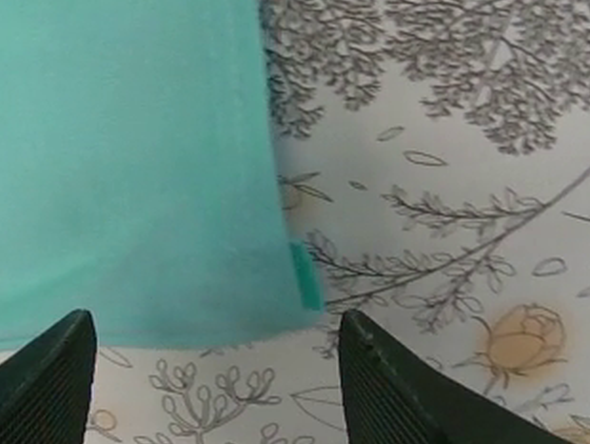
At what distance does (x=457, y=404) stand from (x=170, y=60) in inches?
4.26

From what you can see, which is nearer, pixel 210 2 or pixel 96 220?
pixel 210 2

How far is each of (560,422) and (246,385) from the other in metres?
0.080

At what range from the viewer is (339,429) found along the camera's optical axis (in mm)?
202

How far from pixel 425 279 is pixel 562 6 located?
6.7 centimetres

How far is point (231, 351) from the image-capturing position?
0.198 m

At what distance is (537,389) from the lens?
190 mm

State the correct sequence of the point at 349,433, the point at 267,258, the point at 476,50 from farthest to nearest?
the point at 267,258, the point at 476,50, the point at 349,433

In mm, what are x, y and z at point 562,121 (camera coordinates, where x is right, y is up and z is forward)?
(57, 22, 166)

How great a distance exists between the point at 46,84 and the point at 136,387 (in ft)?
0.283

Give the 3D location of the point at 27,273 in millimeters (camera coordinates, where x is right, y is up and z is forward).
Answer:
(-73, -14, 198)

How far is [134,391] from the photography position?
0.678 feet

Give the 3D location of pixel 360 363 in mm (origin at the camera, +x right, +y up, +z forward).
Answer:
(11, -24, 130)

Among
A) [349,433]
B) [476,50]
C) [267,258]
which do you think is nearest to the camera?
[349,433]

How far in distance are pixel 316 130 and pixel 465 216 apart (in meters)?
0.039

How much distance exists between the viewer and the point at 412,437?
96 mm

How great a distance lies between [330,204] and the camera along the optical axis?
18.0 centimetres

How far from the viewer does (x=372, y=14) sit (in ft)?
0.536

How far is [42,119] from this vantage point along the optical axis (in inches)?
7.13

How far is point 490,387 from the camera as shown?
19.2cm

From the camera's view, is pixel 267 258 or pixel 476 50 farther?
pixel 267 258

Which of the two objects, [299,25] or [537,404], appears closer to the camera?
[299,25]

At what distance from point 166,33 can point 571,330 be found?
0.118 metres
